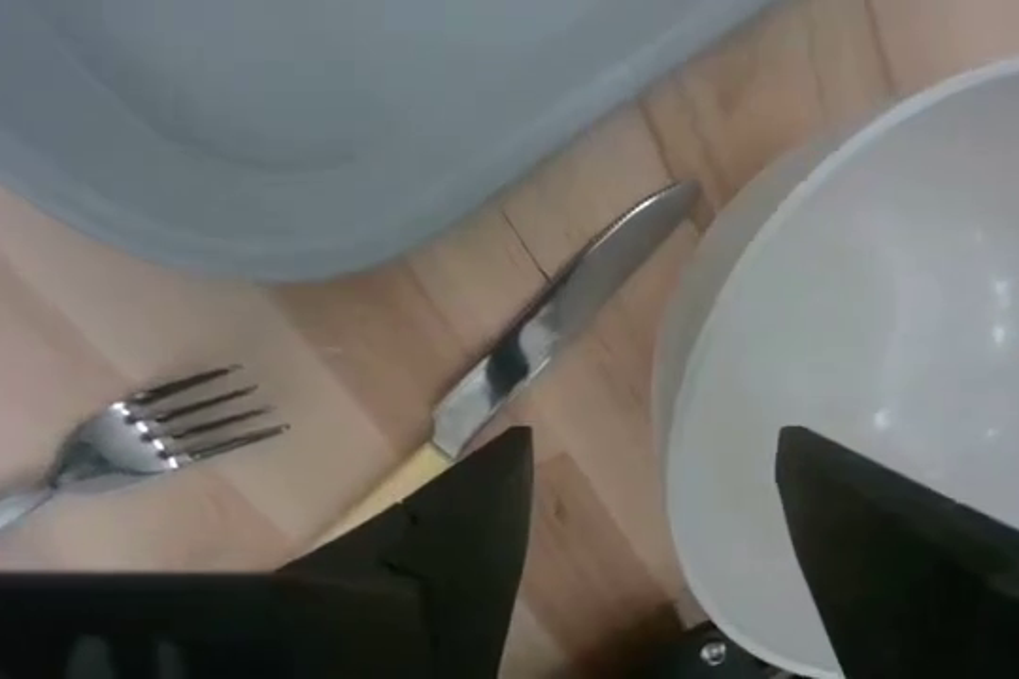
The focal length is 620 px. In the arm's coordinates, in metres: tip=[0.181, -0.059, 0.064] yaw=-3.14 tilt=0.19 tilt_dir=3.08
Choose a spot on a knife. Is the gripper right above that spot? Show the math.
Knife: at (540, 340)
Spot straight below the gripper: (649, 430)
Offset right in the image ≈ -0.014 m
Offset up in the image ≈ -0.007 m, after correcting for the viewing angle (in raw pixels, the point is above the landing spot)
Image right, in the arm's axes = (cos(yaw), sin(yaw)) = (cos(-3.14), sin(-3.14)) = (-1.000, -0.002)
Image up, in the arm's axes = (-sin(yaw), cos(yaw)) = (0.002, -1.000)
Move = offset right × image right + offset up × image up = -0.014 × (-1.000, -0.002) + (-0.007) × (0.002, -1.000) = (0.014, 0.007) m
Target = tip + move = (0.181, -0.059) + (0.014, 0.007) = (0.195, -0.052) m
Length of the move = √(0.014² + 0.007²) = 0.016 m
Lined up (within 0.02 m)? 0.016 < 0.02, so yes
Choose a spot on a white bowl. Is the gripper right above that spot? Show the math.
White bowl: at (936, 340)
Spot straight below the gripper: (649, 430)
Offset right in the image ≈ 0.111 m
Offset up in the image ≈ -0.011 m, after correcting for the viewing angle (in raw pixels, the point is above the landing spot)
Image right, in the arm's axes = (cos(yaw), sin(yaw)) = (cos(-3.14), sin(-3.14)) = (-1.000, -0.002)
Image up, in the arm's axes = (-sin(yaw), cos(yaw)) = (0.002, -1.000)
Move = offset right × image right + offset up × image up = 0.111 × (-1.000, -0.002) + (-0.011) × (0.002, -1.000) = (-0.111, 0.011) m
Target = tip + move = (0.181, -0.059) + (-0.111, 0.011) = (0.070, -0.048) m
Length of the move = √((-0.111)² + 0.011²) = 0.112 m
Lined up (within 0.02 m)? 0.112 ≥ 0.02, so no
